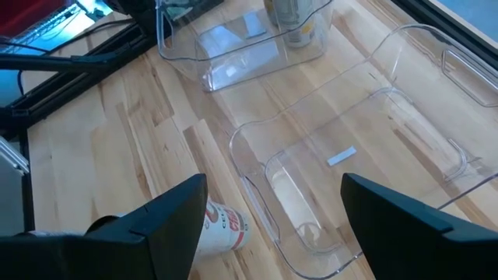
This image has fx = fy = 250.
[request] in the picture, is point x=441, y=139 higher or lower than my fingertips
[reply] Point x=441, y=139 is higher in the picture.
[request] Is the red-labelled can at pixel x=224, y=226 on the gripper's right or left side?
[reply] Left, judging by the image.
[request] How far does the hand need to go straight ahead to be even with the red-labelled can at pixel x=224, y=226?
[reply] Looks like 112 mm.
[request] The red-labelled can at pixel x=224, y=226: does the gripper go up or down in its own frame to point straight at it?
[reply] Go down.
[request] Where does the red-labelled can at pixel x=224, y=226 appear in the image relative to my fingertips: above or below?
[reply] In the image, the red-labelled can at pixel x=224, y=226 is below the fingertips.
